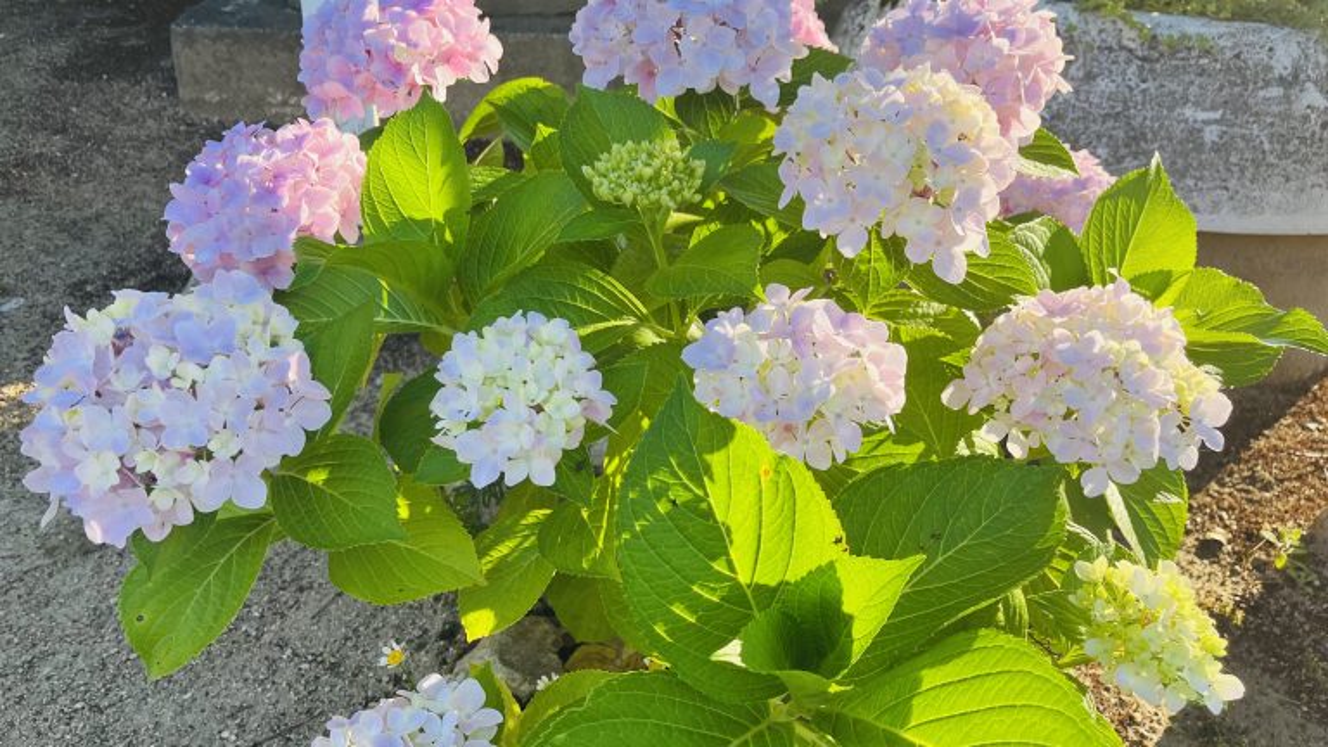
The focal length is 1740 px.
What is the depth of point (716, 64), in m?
1.055
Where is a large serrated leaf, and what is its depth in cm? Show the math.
Location: (715, 538)
Edges: (683, 386), (715, 694)
Span in the image = √((715 − 683)² + (694 − 386)²) = 310 px
True span ≈ 15.5 cm
Depth = focal length × true span ÷ span in the image = 1740 × 15.5 ÷ 310 = 87.0 cm
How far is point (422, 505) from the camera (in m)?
1.060
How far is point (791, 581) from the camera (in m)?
0.884
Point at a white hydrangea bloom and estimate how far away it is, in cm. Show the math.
Location: (1091, 384)
Edges: (974, 357), (1226, 415)
Span in the image = √((1226 − 974)² + (415 − 357)²) = 259 px
True span ≈ 14.0 cm
Depth = focal length × true span ÷ span in the image = 1740 × 14.0 ÷ 259 = 94.1 cm
